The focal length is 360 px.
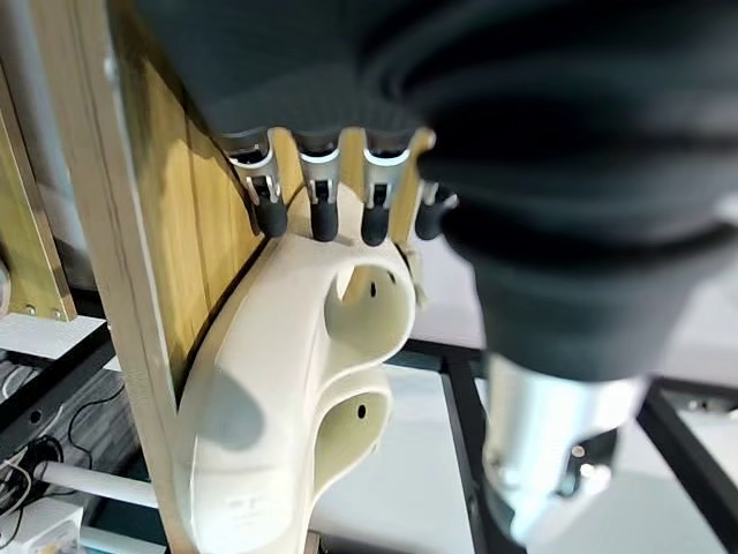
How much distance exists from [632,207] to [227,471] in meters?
0.136

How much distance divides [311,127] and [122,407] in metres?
1.556

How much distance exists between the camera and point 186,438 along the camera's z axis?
0.385 feet

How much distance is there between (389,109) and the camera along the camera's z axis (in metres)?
0.062

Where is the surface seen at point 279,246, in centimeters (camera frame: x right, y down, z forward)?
(-4.0, -2.2, 14.6)

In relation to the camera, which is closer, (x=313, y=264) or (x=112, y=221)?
(x=112, y=221)

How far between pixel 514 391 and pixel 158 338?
0.324 feet

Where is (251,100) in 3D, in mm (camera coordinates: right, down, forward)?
(-22, -35, 64)

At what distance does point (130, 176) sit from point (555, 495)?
0.478ft

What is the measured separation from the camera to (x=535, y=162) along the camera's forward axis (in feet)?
0.160

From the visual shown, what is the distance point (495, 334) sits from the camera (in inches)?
3.10

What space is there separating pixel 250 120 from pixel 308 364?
0.083 m

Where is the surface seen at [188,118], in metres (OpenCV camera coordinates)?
(-0.049, -0.048, 0.094)

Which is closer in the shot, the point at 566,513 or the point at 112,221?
the point at 112,221

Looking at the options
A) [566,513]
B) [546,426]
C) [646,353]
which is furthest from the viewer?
[566,513]

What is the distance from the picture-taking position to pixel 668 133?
44 mm

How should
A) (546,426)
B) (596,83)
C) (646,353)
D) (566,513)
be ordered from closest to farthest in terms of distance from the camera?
(596,83) → (646,353) → (546,426) → (566,513)

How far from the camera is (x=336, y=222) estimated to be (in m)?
0.155

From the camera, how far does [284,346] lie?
0.124 m

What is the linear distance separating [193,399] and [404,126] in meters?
0.105

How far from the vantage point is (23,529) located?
0.840 meters

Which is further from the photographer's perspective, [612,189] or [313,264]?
[313,264]

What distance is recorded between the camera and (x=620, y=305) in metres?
0.056
